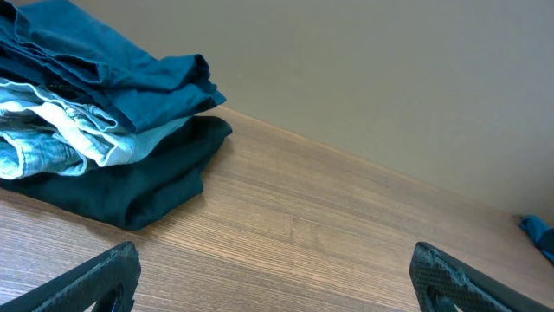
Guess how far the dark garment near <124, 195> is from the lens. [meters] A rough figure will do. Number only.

0.25

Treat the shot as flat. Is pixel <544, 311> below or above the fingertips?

below

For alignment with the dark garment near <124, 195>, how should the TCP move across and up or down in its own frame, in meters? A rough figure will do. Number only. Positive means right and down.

[-0.14, 0.07]

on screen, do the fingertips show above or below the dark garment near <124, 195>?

below

